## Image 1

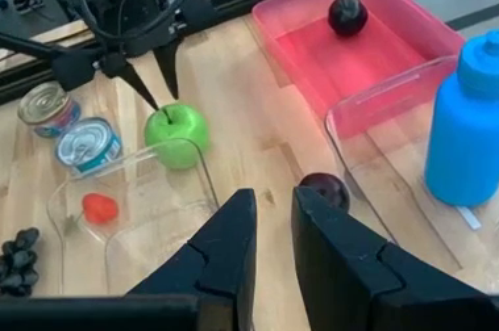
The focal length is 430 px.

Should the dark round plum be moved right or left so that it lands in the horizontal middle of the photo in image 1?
Left
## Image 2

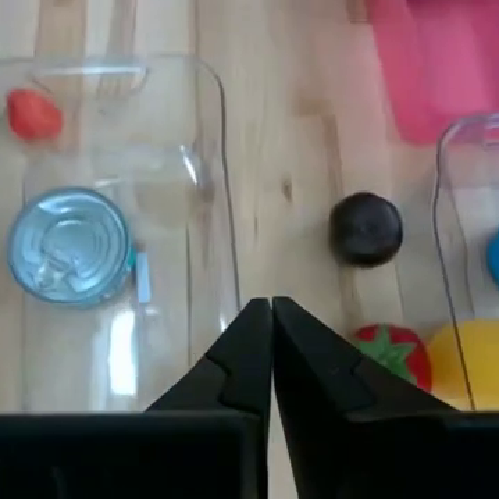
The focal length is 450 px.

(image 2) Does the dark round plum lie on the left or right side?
Right
